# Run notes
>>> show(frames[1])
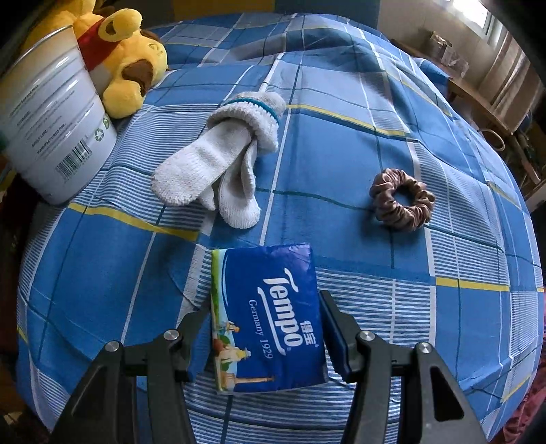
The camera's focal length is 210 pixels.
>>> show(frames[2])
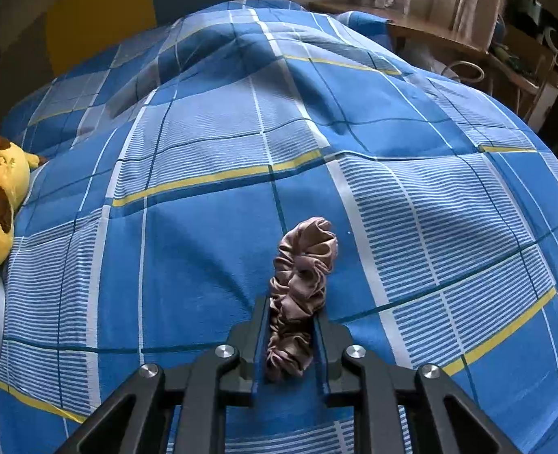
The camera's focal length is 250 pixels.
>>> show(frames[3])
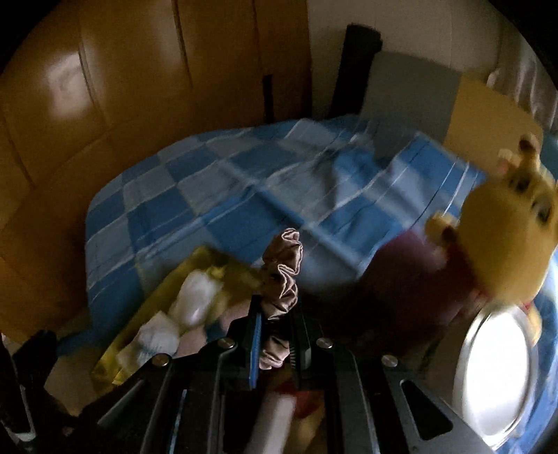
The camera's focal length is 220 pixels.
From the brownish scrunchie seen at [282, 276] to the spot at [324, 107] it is 52.3in.
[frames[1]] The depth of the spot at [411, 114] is 7.8in.
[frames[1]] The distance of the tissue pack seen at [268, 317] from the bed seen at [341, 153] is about 5.8in.
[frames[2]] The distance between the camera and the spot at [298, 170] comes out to 6.6in.
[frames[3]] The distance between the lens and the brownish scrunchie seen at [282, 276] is 4.3in.
